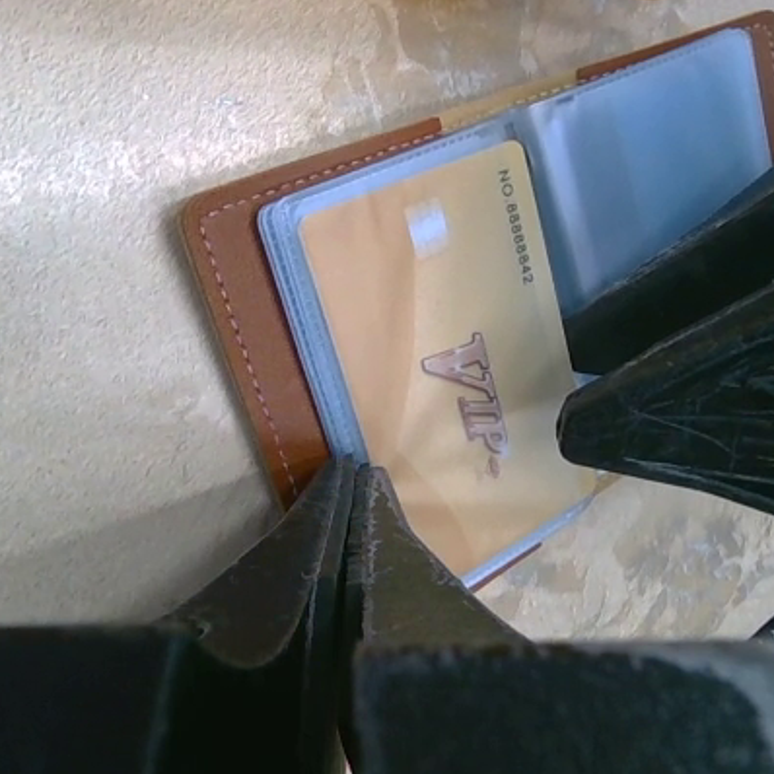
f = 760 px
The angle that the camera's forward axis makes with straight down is 34°.
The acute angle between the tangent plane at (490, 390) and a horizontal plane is 6°.
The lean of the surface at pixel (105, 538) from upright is 90°.
